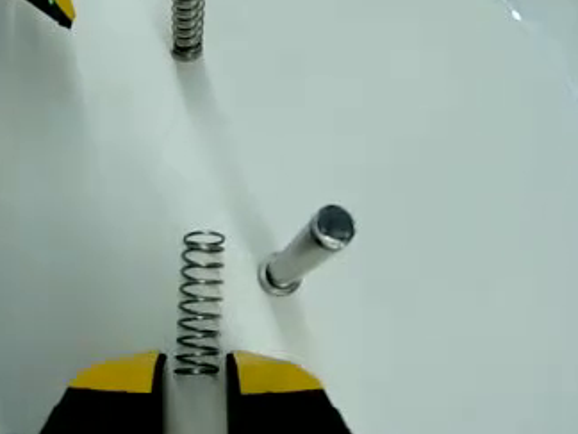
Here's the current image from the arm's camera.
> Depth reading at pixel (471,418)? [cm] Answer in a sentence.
In camera coordinates, pixel (471,418) has a depth of 14.3cm.
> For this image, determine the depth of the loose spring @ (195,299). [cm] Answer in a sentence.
Along the camera's viewing axis, the loose spring @ (195,299) is 13.2cm out.
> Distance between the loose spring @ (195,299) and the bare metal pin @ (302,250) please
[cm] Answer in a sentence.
The distance from the loose spring @ (195,299) to the bare metal pin @ (302,250) is 5.3cm.
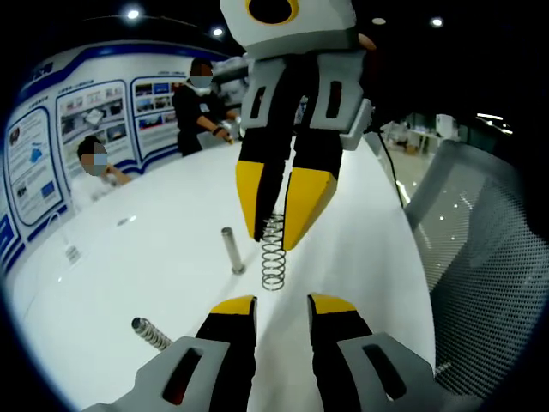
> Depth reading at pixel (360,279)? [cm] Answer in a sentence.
In camera coordinates, pixel (360,279) has a depth of 17.0cm.
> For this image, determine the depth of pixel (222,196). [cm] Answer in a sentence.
Along the camera's viewing axis, pixel (222,196) is 40.3cm out.
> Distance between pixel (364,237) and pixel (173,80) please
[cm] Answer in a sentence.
The distance from pixel (364,237) to pixel (173,80) is 286.7cm.
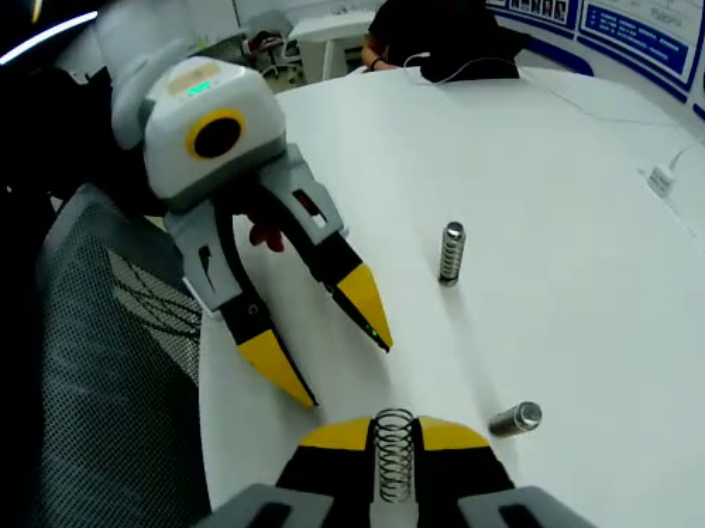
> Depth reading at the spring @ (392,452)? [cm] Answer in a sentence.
In camera coordinates, the spring @ (392,452) has a depth of 10.4cm.
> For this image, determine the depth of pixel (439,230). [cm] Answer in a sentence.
Along the camera's viewing axis, pixel (439,230) is 25.7cm out.
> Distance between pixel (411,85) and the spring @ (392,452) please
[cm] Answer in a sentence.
The distance from pixel (411,85) to the spring @ (392,452) is 58.3cm.
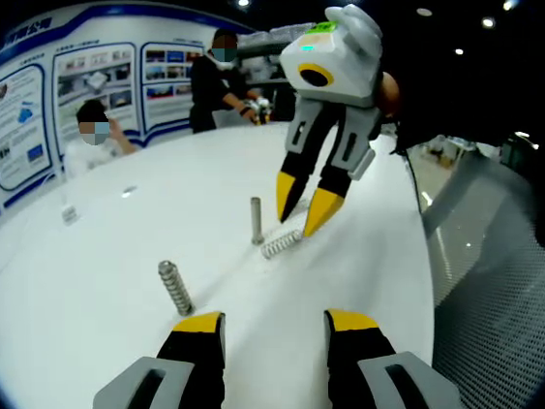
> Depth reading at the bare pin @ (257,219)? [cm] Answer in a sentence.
In camera coordinates, the bare pin @ (257,219) has a depth of 22.8cm.
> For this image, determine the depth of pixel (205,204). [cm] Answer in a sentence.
Along the camera's viewing axis, pixel (205,204) is 33.5cm out.
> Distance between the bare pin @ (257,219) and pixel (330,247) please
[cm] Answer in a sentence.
The distance from the bare pin @ (257,219) to pixel (330,247) is 9.4cm.
